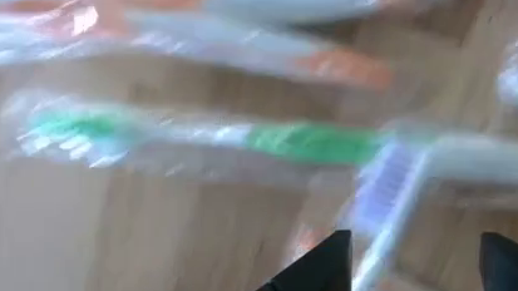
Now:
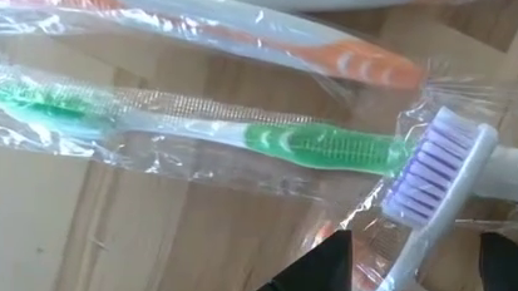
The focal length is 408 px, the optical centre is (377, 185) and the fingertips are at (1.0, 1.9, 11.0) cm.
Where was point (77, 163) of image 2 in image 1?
[102, 172]
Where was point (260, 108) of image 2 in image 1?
[256, 113]
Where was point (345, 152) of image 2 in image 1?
[332, 148]
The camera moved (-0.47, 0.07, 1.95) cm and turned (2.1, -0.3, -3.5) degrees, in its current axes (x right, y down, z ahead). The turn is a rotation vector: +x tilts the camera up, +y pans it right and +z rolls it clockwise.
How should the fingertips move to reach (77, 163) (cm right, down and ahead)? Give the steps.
Same point in image 1: (102, 172)
Lens distortion: small
With the camera's turn undone = (102, 172) rotated by (-2.1, 0.3, 3.5) degrees = (106, 170)
Parallax in x = 106 − 77 = 29 px
Pixels from centre = 106 − 377 = -271 px
Depth = (focal length × move right − pixels from centre × move ahead) / parallax = (408 × (-0.47) − (-271) × 1.95) / 29 = (-191.76 − (-528.45)) / 29 = 336.69 / 29 = 11.6 cm
Right of the camera ≈ -8.7 cm
Down from the camera ≈ -0.6 cm
From the fingertips = (right, down, depth) − fingertips = (-8.7, -0.6, 11.6) − (1.0, 1.9, 11.0) = (-9.7, -2.5, 0.6) cm
Would the fingertips close on that exact spot? no
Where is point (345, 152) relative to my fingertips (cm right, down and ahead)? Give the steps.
Same point in image 1: (332, 148)
Lens distortion: small
With the camera's turn undone = (332, 148) rotated by (-2.1, 0.3, 3.5) degrees = (336, 160)
Parallax in x = 336 − 345 = -9 px, too small to triangulate
Estimated depth ≈ 10.2 cm
Right of the camera = (x − centre x) × depth / focal length = (345 − 377) × 10.2 / 408 = -0.8 cm
Down from the camera = (y − centre y) × depth / focal length = (152 − 185) × 10.2 / 408 = -0.8 cm
From the fingertips = (right, down, depth) − fingertips = (-0.8, -0.8, 10.2) − (1.0, 1.9, 11.0) = (-1.8, -2.7, -0.8) cm
Would the fingertips close on that exact spot? no
